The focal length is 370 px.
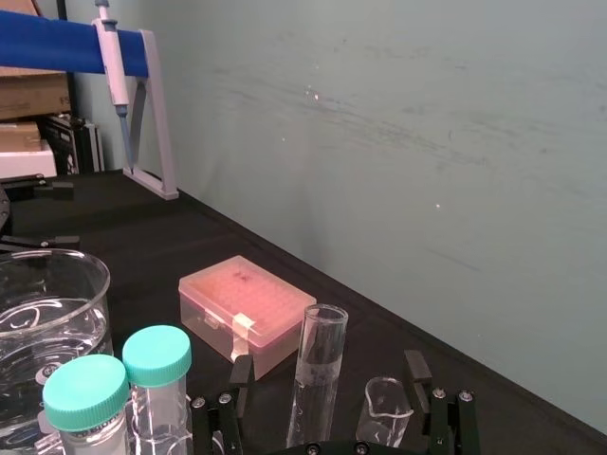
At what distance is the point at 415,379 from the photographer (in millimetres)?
157

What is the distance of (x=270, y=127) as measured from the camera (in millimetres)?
924

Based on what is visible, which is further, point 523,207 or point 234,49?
point 234,49

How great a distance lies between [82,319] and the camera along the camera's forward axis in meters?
0.23

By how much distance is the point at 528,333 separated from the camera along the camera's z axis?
631 mm

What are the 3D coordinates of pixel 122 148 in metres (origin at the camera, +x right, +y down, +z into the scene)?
(-0.759, -0.351, 1.528)

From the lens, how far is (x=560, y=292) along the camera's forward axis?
23.00 inches

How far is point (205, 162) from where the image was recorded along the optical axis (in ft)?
3.77

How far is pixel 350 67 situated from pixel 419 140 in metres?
0.21

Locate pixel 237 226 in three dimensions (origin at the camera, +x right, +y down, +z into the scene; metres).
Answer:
(-0.117, -0.012, 0.626)

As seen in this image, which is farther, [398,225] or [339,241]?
[339,241]

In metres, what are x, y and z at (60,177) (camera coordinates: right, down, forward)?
(-0.478, -0.108, 0.716)

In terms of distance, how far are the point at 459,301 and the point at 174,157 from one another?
39.30 inches

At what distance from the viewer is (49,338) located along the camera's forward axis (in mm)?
209

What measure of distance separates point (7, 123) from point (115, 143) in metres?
0.42

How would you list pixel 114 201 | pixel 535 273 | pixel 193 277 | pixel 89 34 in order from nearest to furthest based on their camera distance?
pixel 193 277
pixel 89 34
pixel 535 273
pixel 114 201

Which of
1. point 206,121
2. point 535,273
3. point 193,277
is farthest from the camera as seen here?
point 206,121

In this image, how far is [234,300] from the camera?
13.95 inches

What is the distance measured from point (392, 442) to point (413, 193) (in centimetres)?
51.0

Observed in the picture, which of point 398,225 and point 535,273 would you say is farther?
point 398,225

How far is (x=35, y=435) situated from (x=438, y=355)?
1.175ft

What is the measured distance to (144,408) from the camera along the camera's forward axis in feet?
0.65

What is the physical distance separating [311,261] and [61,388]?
794 mm
